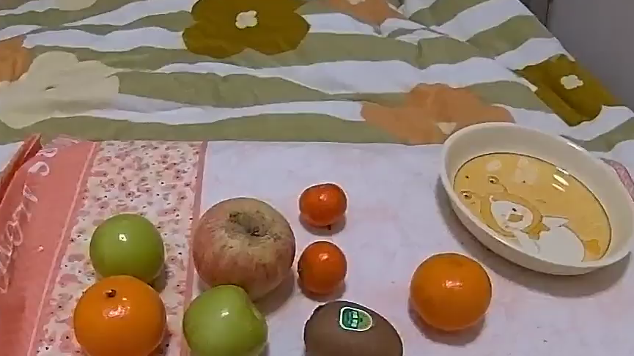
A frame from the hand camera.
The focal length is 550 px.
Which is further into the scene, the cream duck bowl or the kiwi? The cream duck bowl
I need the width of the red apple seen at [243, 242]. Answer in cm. About 6.9 centimeters
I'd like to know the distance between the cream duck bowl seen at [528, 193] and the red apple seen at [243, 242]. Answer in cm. About 29.8 centimeters
